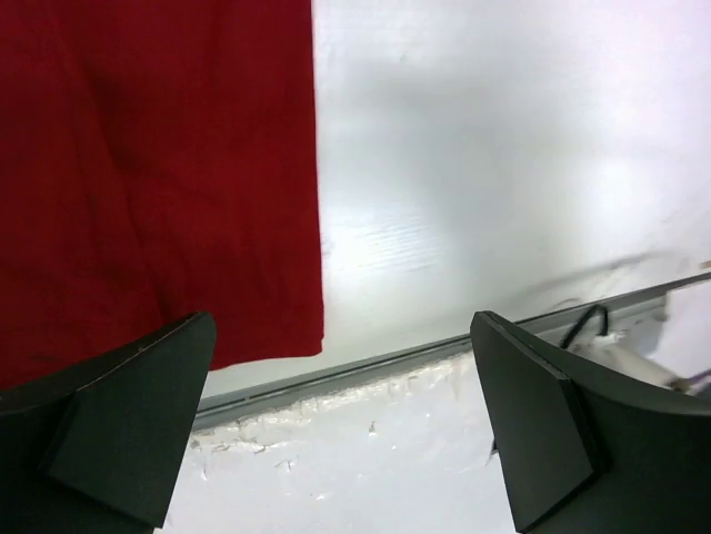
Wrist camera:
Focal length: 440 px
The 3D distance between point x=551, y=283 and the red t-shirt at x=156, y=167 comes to 30.9 centimeters.
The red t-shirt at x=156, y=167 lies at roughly 21.3 centimeters from the camera.
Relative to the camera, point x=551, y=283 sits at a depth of 36.4 centimeters.
